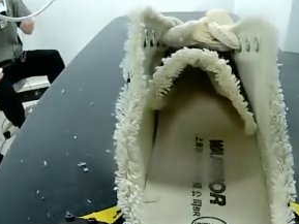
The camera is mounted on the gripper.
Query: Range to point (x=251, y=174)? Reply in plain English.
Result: Point (x=251, y=174) is at a depth of 10.6 cm.
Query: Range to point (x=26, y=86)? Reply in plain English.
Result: Point (x=26, y=86) is at a depth of 184.6 cm.
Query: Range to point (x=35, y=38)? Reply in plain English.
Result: Point (x=35, y=38) is at a depth of 161.1 cm.
